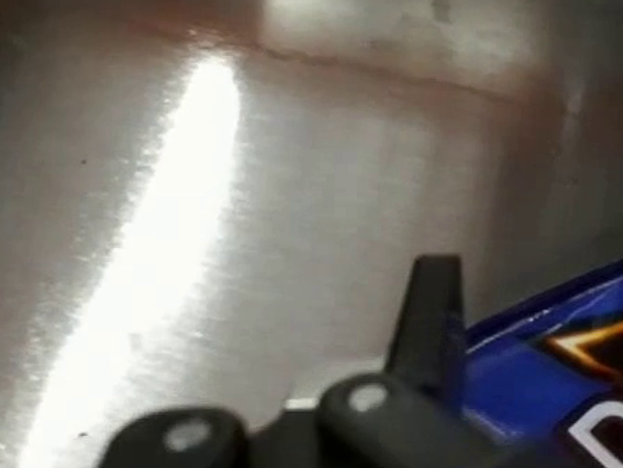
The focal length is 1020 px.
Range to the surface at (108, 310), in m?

0.328 metres

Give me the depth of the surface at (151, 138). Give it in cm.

31.7 centimetres

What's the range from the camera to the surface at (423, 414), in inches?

4.4 inches

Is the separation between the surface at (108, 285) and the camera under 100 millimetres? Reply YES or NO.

NO

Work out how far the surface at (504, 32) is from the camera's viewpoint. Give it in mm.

278 millimetres

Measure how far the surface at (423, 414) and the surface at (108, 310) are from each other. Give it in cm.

22.8 centimetres

